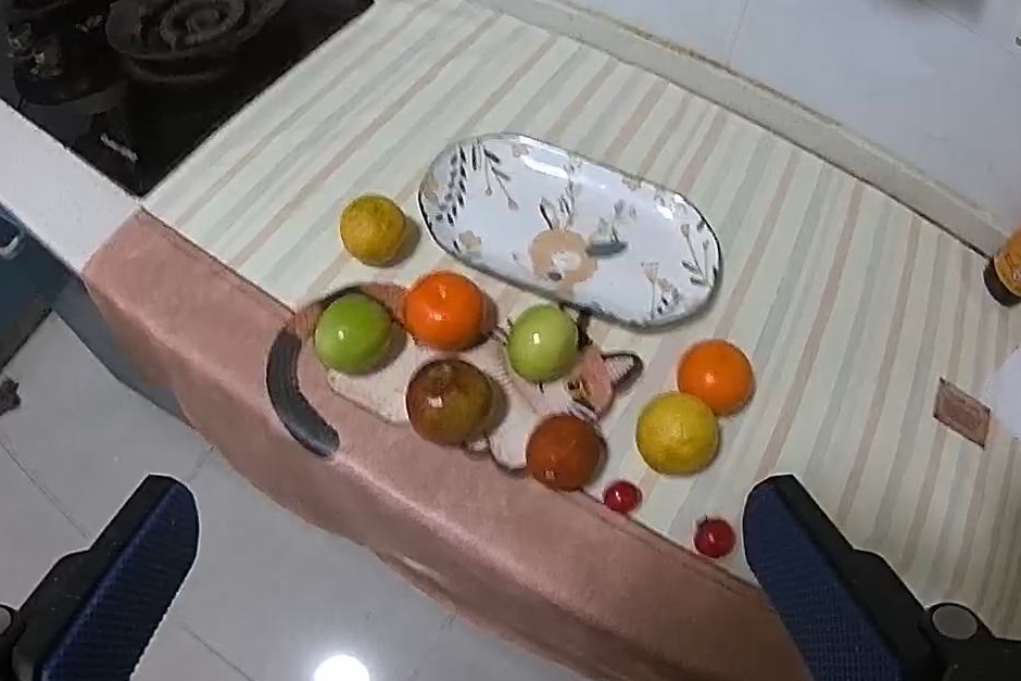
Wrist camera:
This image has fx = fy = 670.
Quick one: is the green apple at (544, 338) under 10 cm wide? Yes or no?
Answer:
Yes
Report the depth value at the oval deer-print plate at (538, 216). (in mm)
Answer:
618 mm
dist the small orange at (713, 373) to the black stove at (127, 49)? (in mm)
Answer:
733 mm
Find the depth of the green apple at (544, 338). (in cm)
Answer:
50.1 cm
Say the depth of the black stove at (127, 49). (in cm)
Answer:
70.3 cm
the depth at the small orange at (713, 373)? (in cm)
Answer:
49.1 cm
